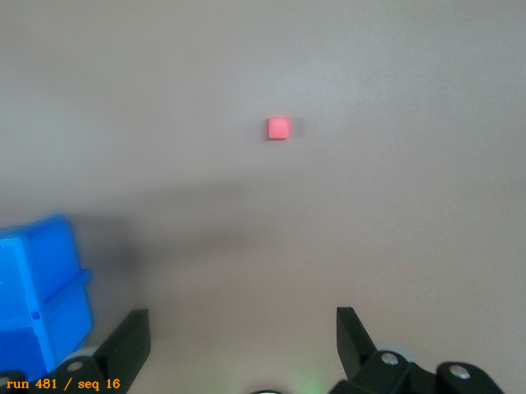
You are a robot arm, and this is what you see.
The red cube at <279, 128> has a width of 38 mm.
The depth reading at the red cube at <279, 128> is 541 mm.
